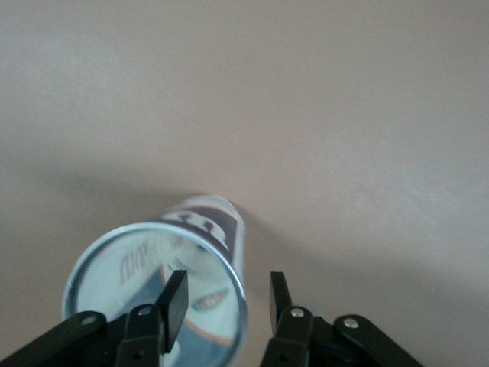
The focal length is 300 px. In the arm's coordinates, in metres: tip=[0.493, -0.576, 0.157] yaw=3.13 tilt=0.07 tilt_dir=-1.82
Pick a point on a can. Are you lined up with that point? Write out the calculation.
Can: pixel (121, 273)
Going straight down, the gripper lands at: (228, 298)
Error right in the image ~ -0.064 m
Error up in the image ~ 0.012 m
Image right, in the arm's axes = (cos(yaw), sin(yaw)) = (cos(3.13), sin(3.13)) = (-1.000, 0.012)
Image up, in the arm's axes = (-sin(yaw), cos(yaw)) = (-0.012, -1.000)
Move = error right * image right + error up * image up = -0.064 * (-1.000, 0.012) + 0.012 * (-0.012, -1.000) = (0.064, -0.013) m
New position = tip + move = (0.493, -0.576) + (0.064, -0.013) = (0.557, -0.589) m
Distance to move = sqrt(0.064**2 + (-0.013)**2) = 0.065 m
Lined up (within 0.02 m)? 0.065 >= 0.02, so no
